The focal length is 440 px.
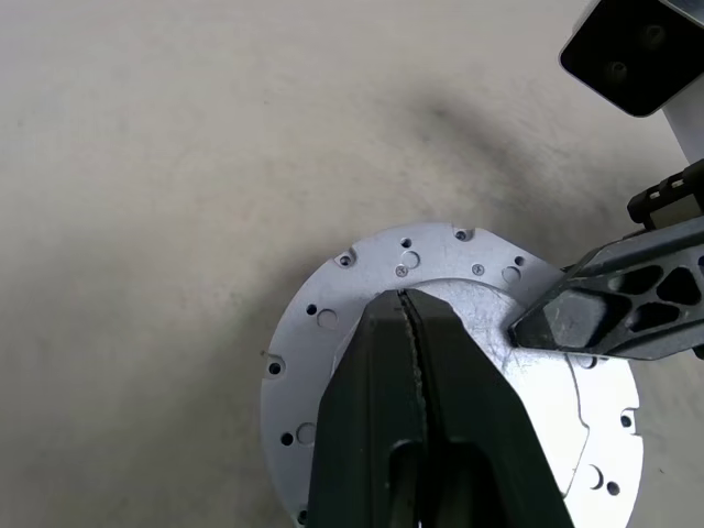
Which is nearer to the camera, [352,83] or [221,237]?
[221,237]

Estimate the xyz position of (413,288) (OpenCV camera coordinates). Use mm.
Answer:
(16, 6, 114)

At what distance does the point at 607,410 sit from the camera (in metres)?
0.106

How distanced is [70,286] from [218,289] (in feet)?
0.131

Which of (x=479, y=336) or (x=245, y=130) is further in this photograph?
(x=245, y=130)

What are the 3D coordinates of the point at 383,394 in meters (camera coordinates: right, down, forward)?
(0.004, 0.018, 0.060)

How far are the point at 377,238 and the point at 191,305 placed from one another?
0.058m

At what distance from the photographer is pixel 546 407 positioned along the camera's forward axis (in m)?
0.106

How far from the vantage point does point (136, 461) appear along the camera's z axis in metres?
0.105

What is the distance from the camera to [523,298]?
0.113 m

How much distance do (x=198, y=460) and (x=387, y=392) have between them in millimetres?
74

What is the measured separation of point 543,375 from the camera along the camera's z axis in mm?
108

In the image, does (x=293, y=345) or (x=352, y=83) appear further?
(x=352, y=83)

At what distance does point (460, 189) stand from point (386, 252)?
0.284ft

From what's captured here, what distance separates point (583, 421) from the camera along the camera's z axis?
10.5 cm

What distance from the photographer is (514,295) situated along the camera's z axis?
4.47 inches

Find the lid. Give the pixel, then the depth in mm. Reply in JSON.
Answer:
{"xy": [331, 331], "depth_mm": 107}

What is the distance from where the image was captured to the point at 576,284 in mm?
108
